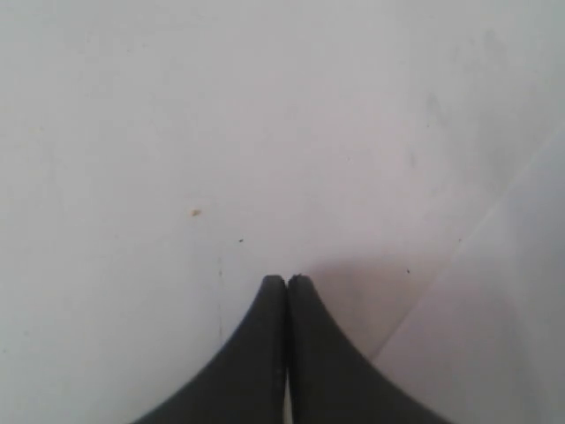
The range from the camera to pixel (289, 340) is 3.7 in.
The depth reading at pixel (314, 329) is 3.4 in.
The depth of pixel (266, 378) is 2.8 in.
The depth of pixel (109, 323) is 4.6 in.
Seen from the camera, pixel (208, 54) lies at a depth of 5.9 in.
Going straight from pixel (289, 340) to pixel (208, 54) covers 3.9 in.
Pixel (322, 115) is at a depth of 6.1 in.
